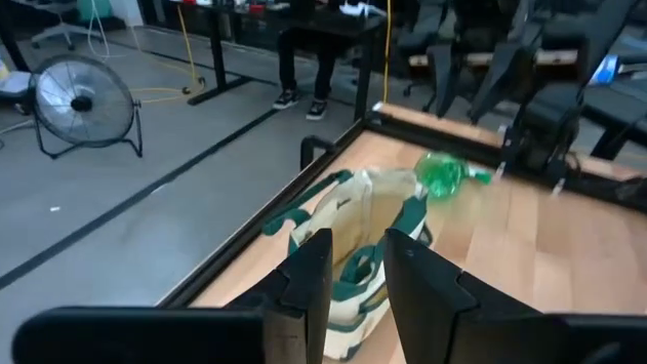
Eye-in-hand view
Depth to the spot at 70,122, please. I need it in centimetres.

204.0

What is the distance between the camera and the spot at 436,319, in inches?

2.6

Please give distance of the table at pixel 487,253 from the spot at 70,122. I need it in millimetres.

2422

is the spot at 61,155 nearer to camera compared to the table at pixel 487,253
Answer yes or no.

No.

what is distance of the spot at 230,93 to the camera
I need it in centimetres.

312.2

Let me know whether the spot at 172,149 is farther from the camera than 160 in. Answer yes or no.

No.

